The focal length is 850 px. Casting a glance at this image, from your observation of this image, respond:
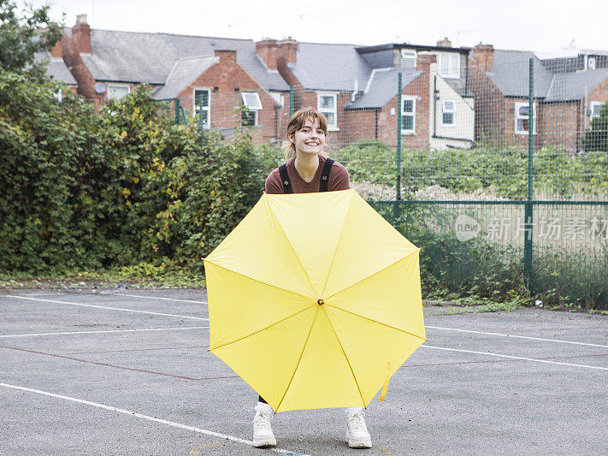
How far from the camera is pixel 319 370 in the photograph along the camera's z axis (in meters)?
4.66

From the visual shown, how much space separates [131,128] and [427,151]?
662cm

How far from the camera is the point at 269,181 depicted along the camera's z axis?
546 cm

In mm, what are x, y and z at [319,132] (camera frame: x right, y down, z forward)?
(97, -603, 5371)

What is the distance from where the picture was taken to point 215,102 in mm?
18388

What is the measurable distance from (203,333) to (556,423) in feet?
17.5

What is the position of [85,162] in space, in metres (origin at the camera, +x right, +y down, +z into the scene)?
(-4.41, -1.31, 17.24)

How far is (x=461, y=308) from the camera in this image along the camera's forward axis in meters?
12.9

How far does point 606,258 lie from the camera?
12413 millimetres

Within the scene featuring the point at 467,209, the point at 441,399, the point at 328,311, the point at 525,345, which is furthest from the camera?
the point at 467,209

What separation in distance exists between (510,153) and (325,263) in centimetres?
943

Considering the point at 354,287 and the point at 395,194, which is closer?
the point at 354,287

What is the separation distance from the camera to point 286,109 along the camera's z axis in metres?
17.7

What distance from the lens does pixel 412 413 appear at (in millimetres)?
6142

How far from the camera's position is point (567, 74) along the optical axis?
13045mm

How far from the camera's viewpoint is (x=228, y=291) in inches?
191

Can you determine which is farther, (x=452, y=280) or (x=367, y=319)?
(x=452, y=280)

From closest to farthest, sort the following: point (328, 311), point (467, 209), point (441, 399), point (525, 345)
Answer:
1. point (328, 311)
2. point (441, 399)
3. point (525, 345)
4. point (467, 209)

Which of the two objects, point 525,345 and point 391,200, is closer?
point 525,345

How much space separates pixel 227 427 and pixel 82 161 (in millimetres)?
12473

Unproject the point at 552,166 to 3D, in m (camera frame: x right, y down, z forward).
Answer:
(3.80, -0.94, 13.04)

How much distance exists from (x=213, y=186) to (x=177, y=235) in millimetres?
1357

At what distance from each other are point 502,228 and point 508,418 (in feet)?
26.1
